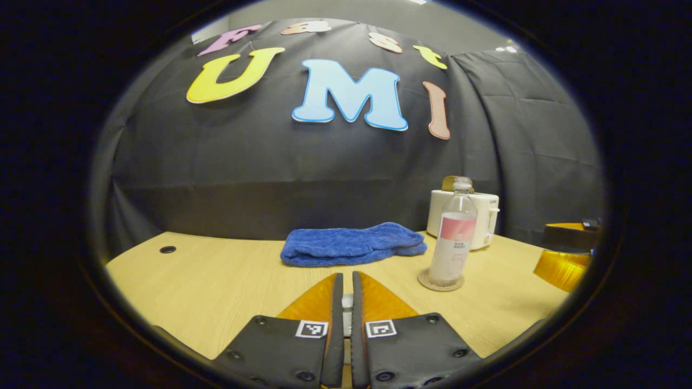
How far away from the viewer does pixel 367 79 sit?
48.0 cm

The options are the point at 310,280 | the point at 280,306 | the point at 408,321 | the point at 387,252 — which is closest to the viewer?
the point at 408,321

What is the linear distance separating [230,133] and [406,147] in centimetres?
57.8

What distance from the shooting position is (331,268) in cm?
33.6

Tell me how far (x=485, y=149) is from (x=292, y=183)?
891 millimetres

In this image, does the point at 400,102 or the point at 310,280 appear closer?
the point at 310,280

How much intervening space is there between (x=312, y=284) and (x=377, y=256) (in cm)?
17.5

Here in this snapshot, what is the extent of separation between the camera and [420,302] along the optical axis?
0.205 meters

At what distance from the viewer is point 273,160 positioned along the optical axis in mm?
444

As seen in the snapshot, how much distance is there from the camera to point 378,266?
350mm

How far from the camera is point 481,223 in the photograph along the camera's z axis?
1.148ft

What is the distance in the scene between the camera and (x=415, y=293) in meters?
0.232

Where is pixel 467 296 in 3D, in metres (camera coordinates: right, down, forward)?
(0.202, 0.182, 0.189)

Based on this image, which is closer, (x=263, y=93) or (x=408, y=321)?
(x=408, y=321)

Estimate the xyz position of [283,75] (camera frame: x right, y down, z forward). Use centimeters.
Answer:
(-21.3, -48.0, 40.8)

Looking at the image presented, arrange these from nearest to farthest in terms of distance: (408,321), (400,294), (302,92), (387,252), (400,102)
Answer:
1. (408,321)
2. (400,294)
3. (387,252)
4. (302,92)
5. (400,102)

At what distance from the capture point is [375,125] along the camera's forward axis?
505mm

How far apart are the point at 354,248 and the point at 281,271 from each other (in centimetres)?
17.4

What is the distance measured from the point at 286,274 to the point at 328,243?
0.447 ft

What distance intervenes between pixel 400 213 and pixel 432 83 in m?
0.719

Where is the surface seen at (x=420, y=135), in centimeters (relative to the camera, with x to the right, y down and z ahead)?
(28.2, -27.6, 56.3)

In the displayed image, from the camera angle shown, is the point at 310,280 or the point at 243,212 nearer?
the point at 310,280

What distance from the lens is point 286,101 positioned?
42.8 cm
